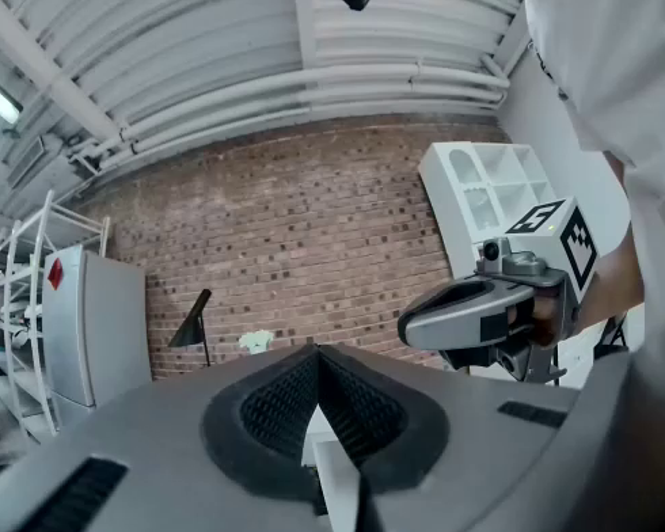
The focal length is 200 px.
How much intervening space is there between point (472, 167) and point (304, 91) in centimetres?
129.1

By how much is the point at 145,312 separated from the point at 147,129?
1406mm

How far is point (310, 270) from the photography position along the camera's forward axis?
125.7 centimetres

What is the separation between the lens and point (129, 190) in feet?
4.316

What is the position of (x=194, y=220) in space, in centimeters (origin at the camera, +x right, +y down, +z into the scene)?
(-101.4, -32.2, 128.6)

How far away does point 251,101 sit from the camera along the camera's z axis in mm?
1148

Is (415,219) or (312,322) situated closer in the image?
(312,322)

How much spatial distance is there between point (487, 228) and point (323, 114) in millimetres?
1488

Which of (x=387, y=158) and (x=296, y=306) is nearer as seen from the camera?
(x=296, y=306)

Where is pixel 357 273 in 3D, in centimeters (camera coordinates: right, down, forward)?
(15.5, 4.7, 126.4)

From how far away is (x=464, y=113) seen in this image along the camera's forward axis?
1569 millimetres

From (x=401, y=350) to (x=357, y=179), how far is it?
116.7cm

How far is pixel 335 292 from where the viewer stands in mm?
1241

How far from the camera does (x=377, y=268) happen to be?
1273mm

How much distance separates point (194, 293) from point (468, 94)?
2.733 metres

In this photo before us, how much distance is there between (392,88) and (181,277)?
2120 millimetres

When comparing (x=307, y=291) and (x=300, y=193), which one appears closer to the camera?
(x=307, y=291)

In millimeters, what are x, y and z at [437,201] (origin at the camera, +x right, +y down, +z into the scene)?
(689, -405, 1219)

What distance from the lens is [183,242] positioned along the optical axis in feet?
4.118

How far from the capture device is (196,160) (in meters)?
1.376

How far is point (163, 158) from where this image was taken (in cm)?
138.0
